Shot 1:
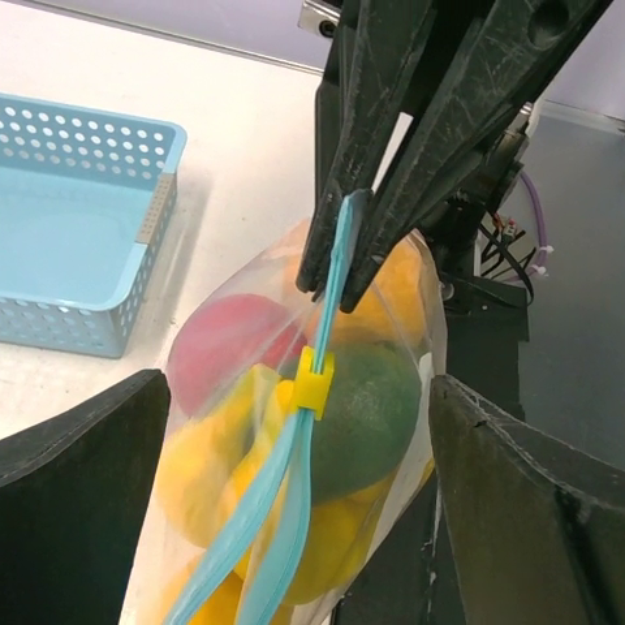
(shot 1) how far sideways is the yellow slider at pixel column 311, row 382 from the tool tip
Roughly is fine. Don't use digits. four millimetres right
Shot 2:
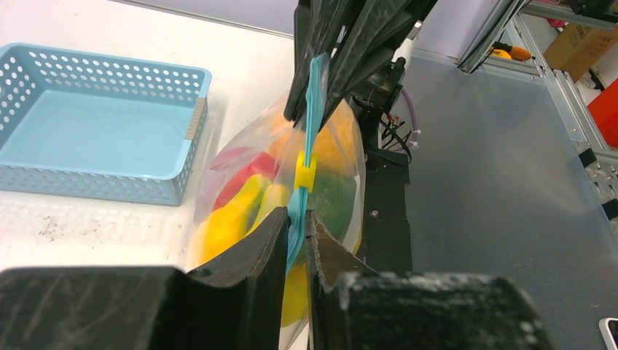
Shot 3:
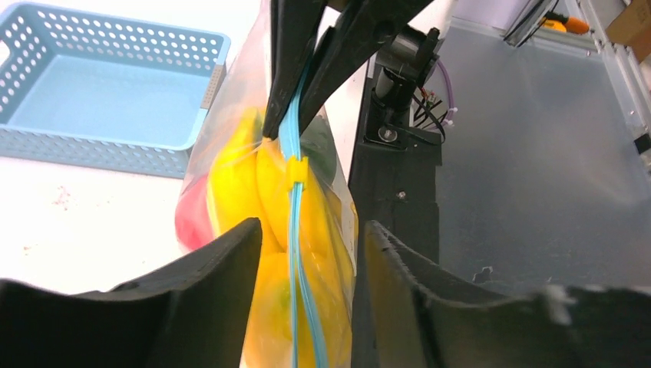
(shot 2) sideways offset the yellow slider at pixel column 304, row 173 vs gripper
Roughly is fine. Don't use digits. four millimetres right
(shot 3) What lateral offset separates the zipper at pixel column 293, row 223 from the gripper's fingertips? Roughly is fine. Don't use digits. eight millimetres left
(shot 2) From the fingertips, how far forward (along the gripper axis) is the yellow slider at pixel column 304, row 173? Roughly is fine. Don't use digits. eight millimetres
